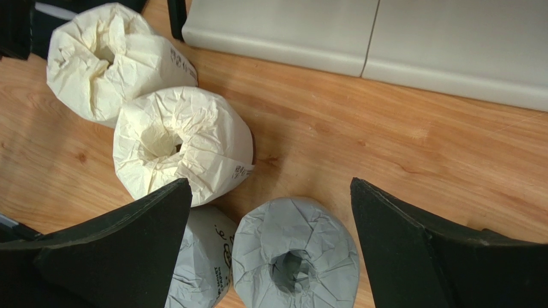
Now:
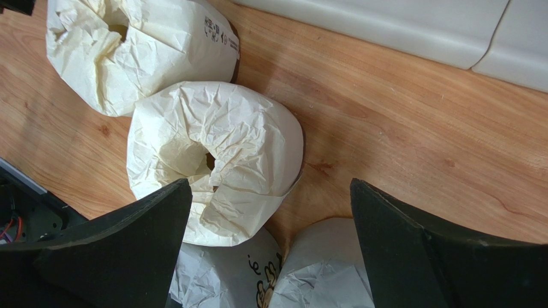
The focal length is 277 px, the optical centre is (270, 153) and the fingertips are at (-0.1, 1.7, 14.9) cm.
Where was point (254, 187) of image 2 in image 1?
[212, 148]
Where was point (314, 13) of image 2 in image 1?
[250, 48]
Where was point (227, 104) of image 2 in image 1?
[190, 98]
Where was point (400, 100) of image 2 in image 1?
[320, 103]
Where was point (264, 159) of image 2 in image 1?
[219, 130]
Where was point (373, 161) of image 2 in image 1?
[307, 150]
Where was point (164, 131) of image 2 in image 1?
[144, 120]
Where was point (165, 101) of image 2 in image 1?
[144, 101]
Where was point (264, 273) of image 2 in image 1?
[229, 239]
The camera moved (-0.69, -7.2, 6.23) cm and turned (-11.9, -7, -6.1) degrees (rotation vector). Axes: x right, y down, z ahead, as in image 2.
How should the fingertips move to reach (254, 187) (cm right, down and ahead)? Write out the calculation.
In image 1: (212, 148)
Lens distortion: small
With the camera's turn undone = (212, 148) rotated by (11.9, 7, 6.1) degrees = (250, 86)
Shift in y = 86 - 187 = -101 px
Pixels from centre = 86 - 153 = -67 px
Depth = (focal length * move down - pixels from centre * move ahead) / shift = (277 * (-7.2) - (-67) * 6.23) / (-101) = (-1994.4 - (-417.41)) / (-101) = -1576.99 / (-101) = 15.6 cm
Right of the camera = (x - centre x) * depth / focal length = (254 - 270) * 15.6 / 277 = -0.9 cm
Down from the camera = (y - centre y) * depth / focal length = (187 - 153) * 15.6 / 277 = 1.9 cm
From the fingertips = (right, down, depth) - fingertips = (-0.9, 1.9, 15.6) - (-0.1, 1.7, 14.9) = (-0.8, 0.2, 0.7) cm
Between the fingers? yes
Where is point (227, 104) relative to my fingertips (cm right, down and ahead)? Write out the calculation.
In image 1: (190, 98)
Lens distortion: small
With the camera's turn undone = (190, 98) rotated by (11.9, 7, 6.1) degrees = (231, 30)
Shift in y = 30 - 104 = -74 px
Pixels from centre = 30 - 153 = -123 px
Depth = (focal length * move down - pixels from centre * move ahead) / shift = (277 * (-7.2) - (-123) * 6.23) / (-74) = (-1994.4 - (-766.29)) / (-74) = -1228.11 / (-74) = 16.6 cm
Right of the camera = (x - centre x) * depth / focal length = (227 - 270) * 16.6 / 277 = -2.6 cm
Down from the camera = (y - centre y) * depth / focal length = (104 - 153) * 16.6 / 277 = -2.9 cm
From the fingertips = (right, down, depth) - fingertips = (-2.6, -2.9, 16.6) - (-0.1, 1.7, 14.9) = (-2.5, -4.6, 1.7) cm
Between the fingers? no
